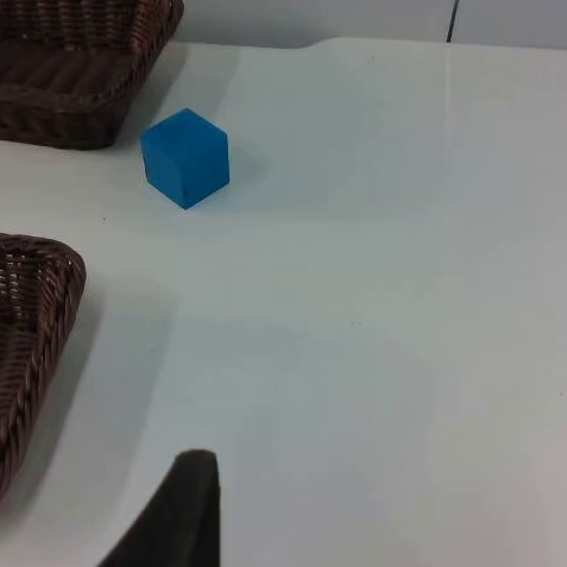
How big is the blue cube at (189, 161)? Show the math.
Actual size ≈ 6.8 cm
Opposite edges: (166, 117), (207, 196)
Apparent size = √((207 - 166)² + (196 - 117)²) = 89 px
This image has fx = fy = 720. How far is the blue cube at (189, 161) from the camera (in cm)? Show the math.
Distance from the camera = focal length × actual size / apparent size = 720 × 6.8 / 89 = 55.0 cm
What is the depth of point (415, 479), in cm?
41.8
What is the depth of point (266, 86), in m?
0.684
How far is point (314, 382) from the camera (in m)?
0.464
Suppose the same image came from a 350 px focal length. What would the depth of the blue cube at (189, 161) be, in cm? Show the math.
Distance from the camera = focal length × actual size / apparent size = 350 × 6.8 / 89 = 26.7 cm
